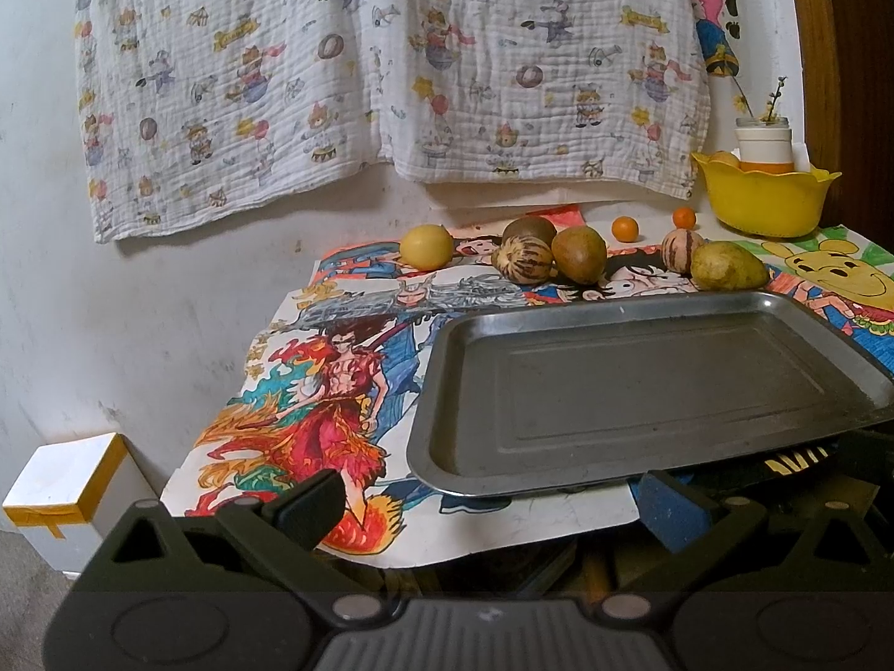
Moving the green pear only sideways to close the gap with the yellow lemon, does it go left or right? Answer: Left.
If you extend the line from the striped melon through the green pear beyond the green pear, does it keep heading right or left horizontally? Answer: Right.
